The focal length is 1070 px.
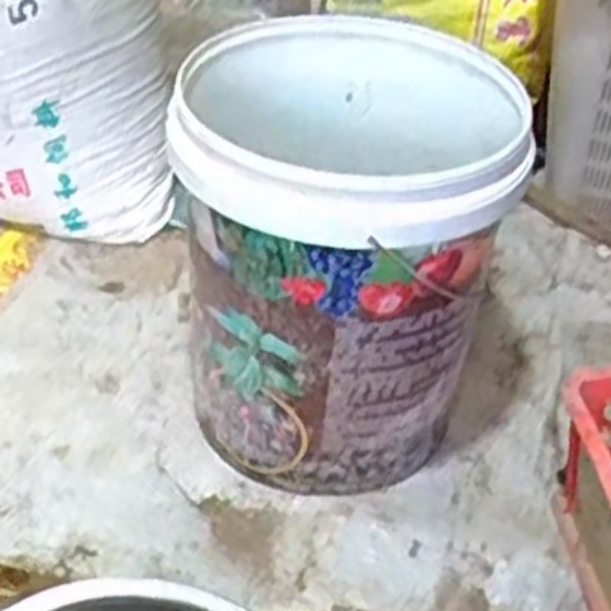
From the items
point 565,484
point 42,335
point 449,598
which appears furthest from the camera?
point 42,335

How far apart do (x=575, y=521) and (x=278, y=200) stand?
1.450ft

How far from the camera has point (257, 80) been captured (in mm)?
1112

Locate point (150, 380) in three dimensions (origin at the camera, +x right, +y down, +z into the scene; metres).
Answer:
(-0.169, 0.082, 1.163)

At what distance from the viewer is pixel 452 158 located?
102.3cm

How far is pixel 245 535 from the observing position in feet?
3.288

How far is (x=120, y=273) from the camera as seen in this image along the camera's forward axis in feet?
4.368

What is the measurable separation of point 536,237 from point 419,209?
56.4 centimetres

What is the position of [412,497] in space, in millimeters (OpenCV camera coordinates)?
(104, 188, 1040)

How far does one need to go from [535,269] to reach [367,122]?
0.400 meters

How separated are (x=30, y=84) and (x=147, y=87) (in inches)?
7.07

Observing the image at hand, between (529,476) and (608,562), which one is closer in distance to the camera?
(608,562)

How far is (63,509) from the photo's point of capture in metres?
1.004

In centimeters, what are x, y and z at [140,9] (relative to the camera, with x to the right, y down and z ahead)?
(-19.8, -35.3, 130.1)

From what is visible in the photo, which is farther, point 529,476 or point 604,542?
point 529,476

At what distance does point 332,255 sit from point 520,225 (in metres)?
0.589

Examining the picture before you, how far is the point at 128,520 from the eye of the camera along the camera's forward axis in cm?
100.4

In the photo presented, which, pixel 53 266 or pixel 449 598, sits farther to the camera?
pixel 53 266

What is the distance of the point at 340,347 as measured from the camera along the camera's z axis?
0.926 metres

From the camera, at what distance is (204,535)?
3.280 ft

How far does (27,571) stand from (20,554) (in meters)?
0.017

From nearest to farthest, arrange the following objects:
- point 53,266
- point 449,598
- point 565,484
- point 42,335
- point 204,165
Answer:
1. point 204,165
2. point 449,598
3. point 565,484
4. point 42,335
5. point 53,266

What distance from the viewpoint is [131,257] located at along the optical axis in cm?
136.1
